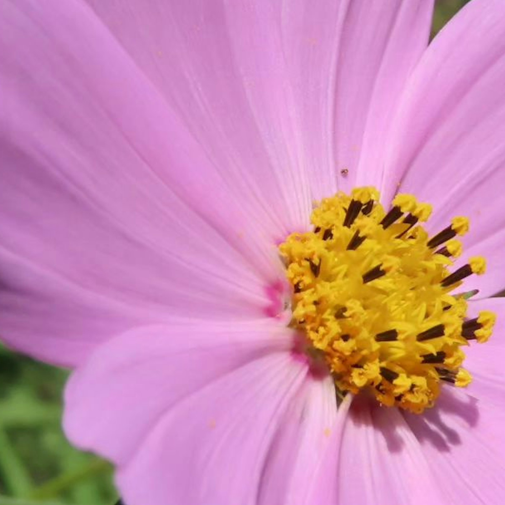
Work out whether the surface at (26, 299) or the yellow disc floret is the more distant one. Probably the yellow disc floret.
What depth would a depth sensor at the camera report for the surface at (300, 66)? Looks like 147 millimetres.
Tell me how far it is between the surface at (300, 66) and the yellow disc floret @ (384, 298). approx 20 millimetres
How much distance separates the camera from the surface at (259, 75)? Roughly 142 millimetres from the viewpoint.
